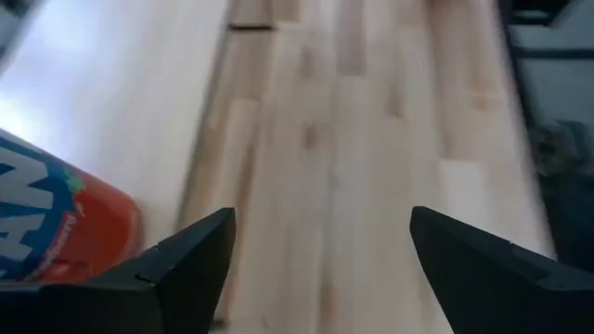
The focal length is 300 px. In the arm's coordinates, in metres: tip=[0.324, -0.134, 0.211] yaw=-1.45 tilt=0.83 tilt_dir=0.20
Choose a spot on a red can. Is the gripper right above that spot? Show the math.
Red can: pixel (56, 231)
Where the gripper would land: (329, 287)
Offset right in the picture: about -0.115 m
Offset up in the picture: about 0.002 m
Picture right, in the arm's axes = (cos(yaw), sin(yaw)) = (cos(-1.45), sin(-1.45)) = (0.121, -0.993)
Picture up, in the arm's axes = (-sin(yaw), cos(yaw)) = (0.993, 0.121)
Move = offset right * picture right + offset up * picture up = -0.115 * (0.121, -0.993) + 0.002 * (0.993, 0.121) = (-0.012, 0.114) m
New position = tip + move = (0.324, -0.134) + (-0.012, 0.114) = (0.312, -0.020) m
Length of the move = sqrt((-0.012)^2 + 0.114^2) = 0.115 m
Lined up (within 0.02 m)? 0.115 >= 0.02, so no
